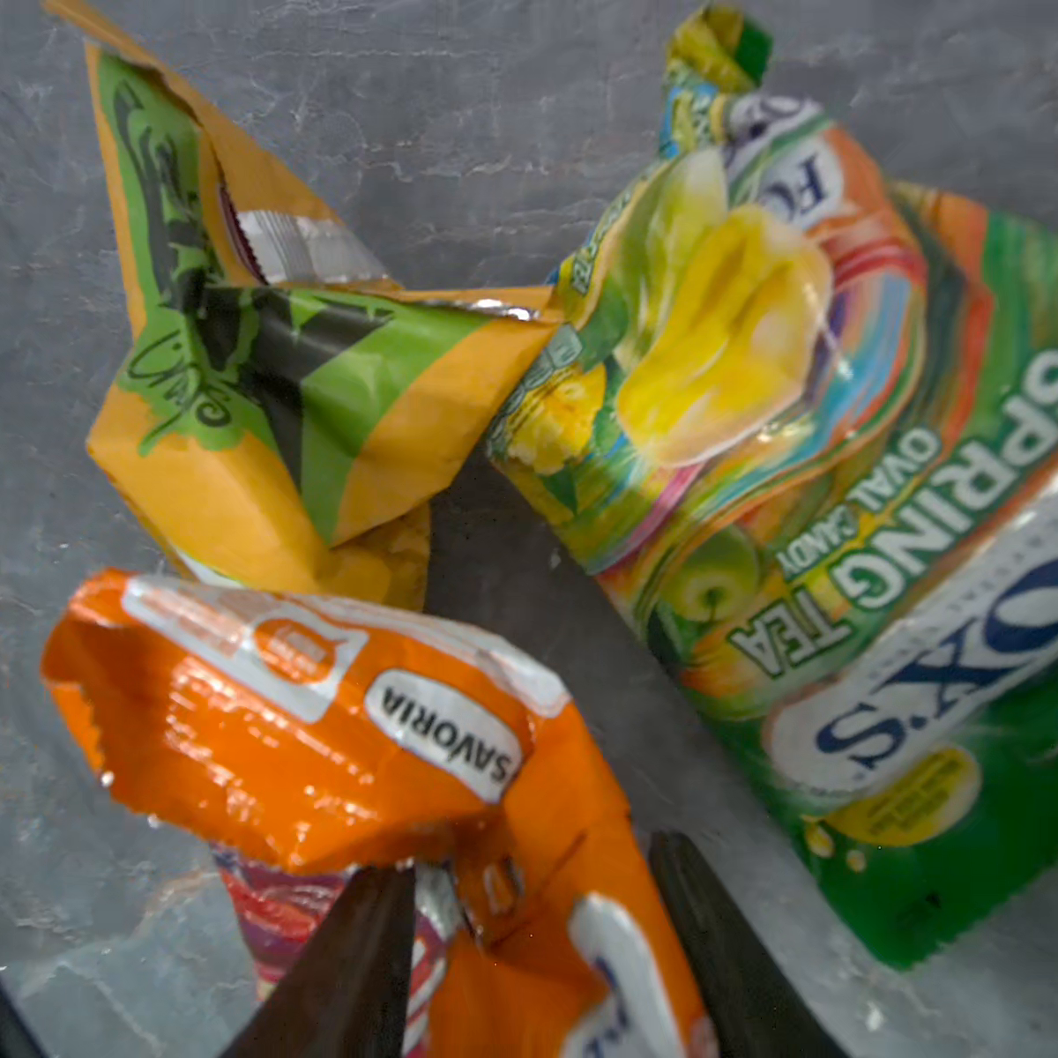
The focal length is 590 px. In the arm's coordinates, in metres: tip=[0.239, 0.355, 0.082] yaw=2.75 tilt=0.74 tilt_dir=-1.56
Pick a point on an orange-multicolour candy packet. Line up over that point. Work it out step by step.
Orange-multicolour candy packet: pixel (297, 733)
Going straight down, the gripper lands at: (619, 783)
Gap right in the image ≈ -0.019 m
Gap up in the image ≈ 0.022 m
Image right, in the arm's axes = (cos(yaw), sin(yaw)) = (cos(2.75), sin(2.75)) = (-0.924, 0.382)
Image up, in the arm's axes = (-sin(yaw), cos(yaw)) = (-0.382, -0.924)
Move = gap right × image right + gap up × image up = -0.019 × (-0.924, 0.382) + 0.022 × (-0.382, -0.924) = (0.009, -0.028) m
Goal = tip + move = (0.239, 0.355) + (0.009, -0.028) = (0.248, 0.327) m
Length of the move = √(0.009² + (-0.028)²) = 0.029 m
Lined up already (within 0.02 m)? 0.029 ≥ 0.02, so no
